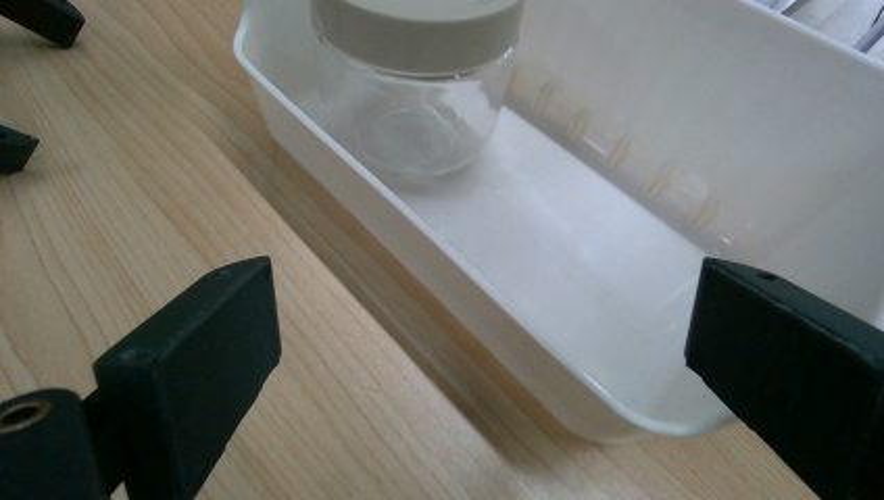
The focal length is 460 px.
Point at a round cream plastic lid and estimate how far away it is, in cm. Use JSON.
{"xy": [415, 36], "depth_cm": 14.2}
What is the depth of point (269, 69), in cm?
21.1
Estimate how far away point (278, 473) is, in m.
0.15
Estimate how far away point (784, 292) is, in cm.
7.5
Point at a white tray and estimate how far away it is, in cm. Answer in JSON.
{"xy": [686, 148], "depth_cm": 20.6}
